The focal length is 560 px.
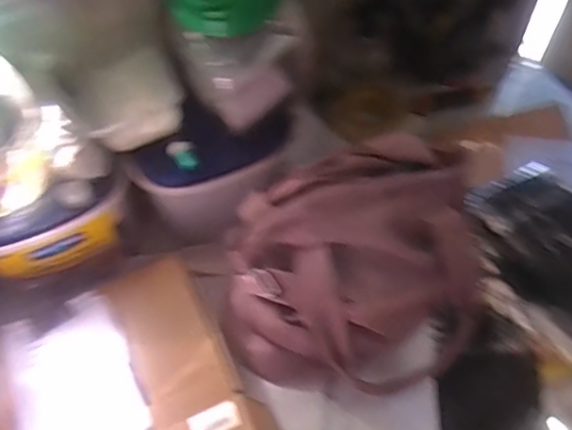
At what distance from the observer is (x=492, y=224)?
2.498 feet

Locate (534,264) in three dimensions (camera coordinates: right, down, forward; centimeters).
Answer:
(32.6, 6.5, 73.3)

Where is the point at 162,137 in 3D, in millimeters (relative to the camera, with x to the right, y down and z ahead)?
(-154, -97, 692)

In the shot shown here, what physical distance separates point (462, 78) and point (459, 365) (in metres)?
0.526

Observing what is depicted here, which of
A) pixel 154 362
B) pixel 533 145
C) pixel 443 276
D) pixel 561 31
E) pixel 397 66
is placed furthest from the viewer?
pixel 561 31

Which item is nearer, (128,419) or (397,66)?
(128,419)

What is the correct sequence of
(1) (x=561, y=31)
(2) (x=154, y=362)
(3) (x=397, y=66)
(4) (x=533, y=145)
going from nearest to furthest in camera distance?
1. (2) (x=154, y=362)
2. (4) (x=533, y=145)
3. (3) (x=397, y=66)
4. (1) (x=561, y=31)

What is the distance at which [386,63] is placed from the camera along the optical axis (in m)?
0.947

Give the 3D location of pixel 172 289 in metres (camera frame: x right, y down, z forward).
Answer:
(-0.142, 0.094, 0.700)

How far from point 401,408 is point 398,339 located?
116mm

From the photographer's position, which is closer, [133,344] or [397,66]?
[133,344]

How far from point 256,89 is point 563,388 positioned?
526mm

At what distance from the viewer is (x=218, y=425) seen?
2.017ft

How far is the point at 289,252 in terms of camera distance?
0.595 meters

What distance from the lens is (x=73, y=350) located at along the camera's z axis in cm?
65.5

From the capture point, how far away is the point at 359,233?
1.886 ft

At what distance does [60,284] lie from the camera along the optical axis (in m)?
0.745

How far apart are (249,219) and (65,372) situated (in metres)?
0.284

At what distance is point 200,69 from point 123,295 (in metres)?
0.297

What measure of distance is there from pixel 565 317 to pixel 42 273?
2.176 ft

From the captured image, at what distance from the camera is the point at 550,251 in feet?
2.409

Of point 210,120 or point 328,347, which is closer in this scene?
point 328,347

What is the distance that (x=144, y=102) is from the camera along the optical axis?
2.200 ft
